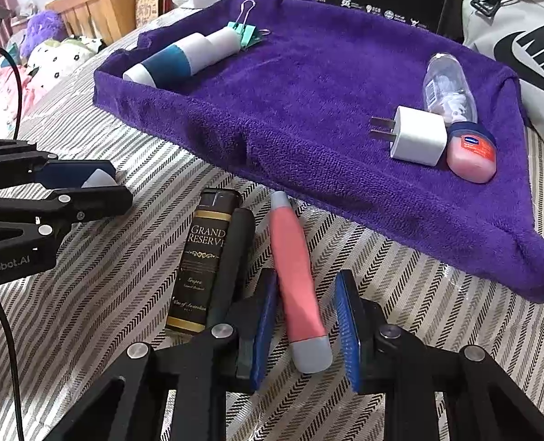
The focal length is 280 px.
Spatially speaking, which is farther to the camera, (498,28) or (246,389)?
(498,28)

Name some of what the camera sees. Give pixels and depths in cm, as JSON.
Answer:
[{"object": "slim black tube", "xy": [234, 257], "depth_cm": 12.2}, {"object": "black bottle labelled Grand Reserve", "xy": [203, 257], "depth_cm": 12.5}]

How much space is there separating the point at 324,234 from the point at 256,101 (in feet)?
0.368

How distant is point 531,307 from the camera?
0.321 feet

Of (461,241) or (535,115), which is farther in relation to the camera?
(535,115)

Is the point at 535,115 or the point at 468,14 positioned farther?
the point at 468,14

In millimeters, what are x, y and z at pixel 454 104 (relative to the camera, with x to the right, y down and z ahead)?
(120, -78, 145)

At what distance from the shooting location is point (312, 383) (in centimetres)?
10.2

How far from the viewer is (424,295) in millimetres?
115

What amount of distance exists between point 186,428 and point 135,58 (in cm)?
27.7

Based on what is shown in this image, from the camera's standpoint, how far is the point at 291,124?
0.567 ft

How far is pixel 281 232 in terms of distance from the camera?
0.128 meters

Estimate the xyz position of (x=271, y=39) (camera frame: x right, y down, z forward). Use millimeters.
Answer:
(-6, -184, 243)

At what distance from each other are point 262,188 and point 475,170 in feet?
0.411

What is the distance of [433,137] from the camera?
0.128 m

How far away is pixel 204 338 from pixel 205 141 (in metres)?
0.113

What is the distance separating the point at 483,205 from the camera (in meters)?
0.120

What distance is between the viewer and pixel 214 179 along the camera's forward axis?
0.160 metres
